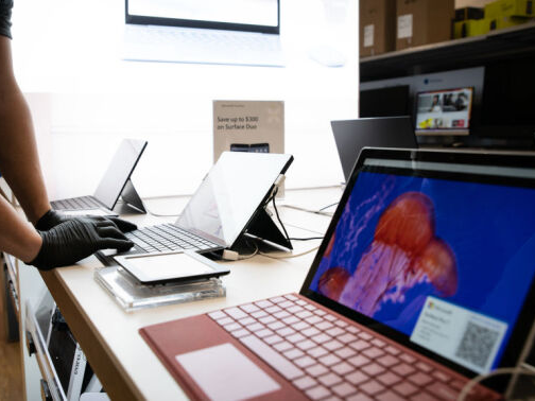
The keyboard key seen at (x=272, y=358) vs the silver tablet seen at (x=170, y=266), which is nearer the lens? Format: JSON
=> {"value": "keyboard key"}
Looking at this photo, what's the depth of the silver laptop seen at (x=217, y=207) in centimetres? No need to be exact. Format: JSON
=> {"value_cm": 105}
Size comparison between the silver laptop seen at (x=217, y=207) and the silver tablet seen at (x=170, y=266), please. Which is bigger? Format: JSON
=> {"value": "silver laptop"}
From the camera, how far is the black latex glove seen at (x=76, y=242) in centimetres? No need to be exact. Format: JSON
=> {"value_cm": 89}
